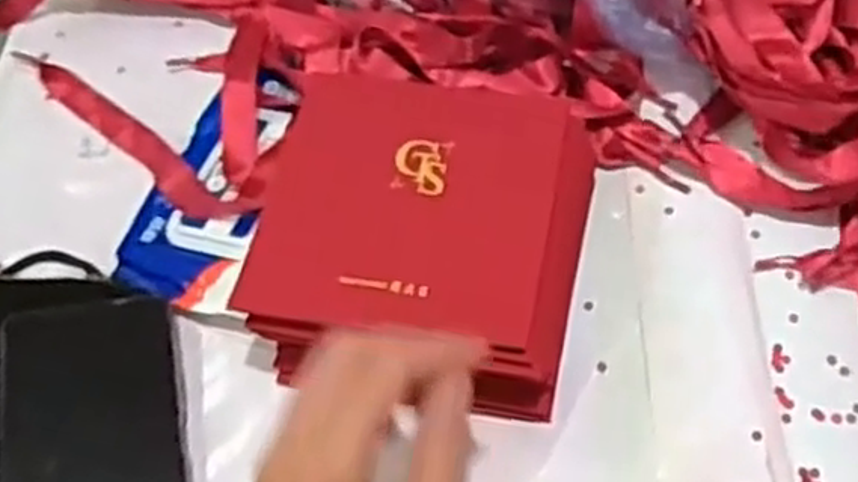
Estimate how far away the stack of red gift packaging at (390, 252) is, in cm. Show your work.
Opposite edges: (259, 214), (578, 266)
Actual span ≈ 16.7 cm
Apparent span = √((578 - 259)² + (266 - 214)²) = 323 px
Focal length ≈ 1020 px
Depth = focal length · actual span / apparent span = 1020 · 16.7 / 323 = 52.7 cm
